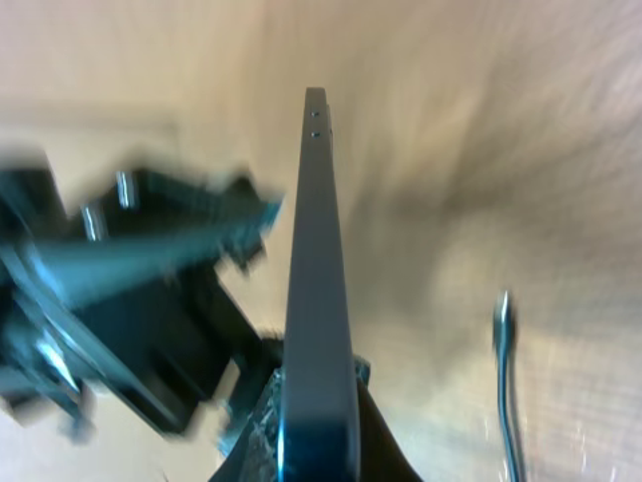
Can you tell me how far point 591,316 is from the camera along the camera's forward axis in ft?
0.654

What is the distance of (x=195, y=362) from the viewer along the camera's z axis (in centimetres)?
21.5

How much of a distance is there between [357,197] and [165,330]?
0.201 m

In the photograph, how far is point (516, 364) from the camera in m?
0.240

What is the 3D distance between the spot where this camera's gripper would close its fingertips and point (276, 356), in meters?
0.141

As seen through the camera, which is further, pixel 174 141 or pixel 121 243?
pixel 174 141

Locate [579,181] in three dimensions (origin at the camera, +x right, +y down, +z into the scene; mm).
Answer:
(120, -28, 197)

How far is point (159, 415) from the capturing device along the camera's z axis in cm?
19.9

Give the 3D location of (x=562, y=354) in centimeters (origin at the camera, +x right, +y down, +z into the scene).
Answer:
(12.2, 5.7, 21.4)

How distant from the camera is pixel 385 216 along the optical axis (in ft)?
1.074

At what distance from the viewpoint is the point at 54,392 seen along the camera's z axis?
22.9cm

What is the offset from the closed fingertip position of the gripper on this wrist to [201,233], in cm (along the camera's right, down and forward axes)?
(-4.6, -3.7, 6.7)

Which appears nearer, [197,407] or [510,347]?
[197,407]

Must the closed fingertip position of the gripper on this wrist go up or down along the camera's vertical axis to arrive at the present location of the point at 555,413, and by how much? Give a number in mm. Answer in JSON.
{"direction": "down", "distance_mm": 55}

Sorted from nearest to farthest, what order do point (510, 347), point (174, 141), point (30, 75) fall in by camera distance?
point (510, 347) → point (30, 75) → point (174, 141)

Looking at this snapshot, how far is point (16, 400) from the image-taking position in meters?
0.239

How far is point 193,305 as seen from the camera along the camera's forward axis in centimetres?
21.8

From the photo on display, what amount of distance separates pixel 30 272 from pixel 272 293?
403mm

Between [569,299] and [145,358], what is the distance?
0.656 ft

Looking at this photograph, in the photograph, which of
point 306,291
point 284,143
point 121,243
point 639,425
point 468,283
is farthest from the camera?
point 284,143

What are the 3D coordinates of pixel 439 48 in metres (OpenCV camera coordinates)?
(0.072, -0.117, 0.261)

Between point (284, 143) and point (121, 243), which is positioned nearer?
point (121, 243)

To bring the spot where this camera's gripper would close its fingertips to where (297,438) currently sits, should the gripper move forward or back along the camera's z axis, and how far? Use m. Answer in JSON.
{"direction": "back", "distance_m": 0.032}

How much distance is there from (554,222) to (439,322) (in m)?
0.108

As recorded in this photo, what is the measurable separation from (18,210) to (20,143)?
60.8 cm

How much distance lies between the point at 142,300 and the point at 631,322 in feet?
0.703

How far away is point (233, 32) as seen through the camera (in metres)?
0.546
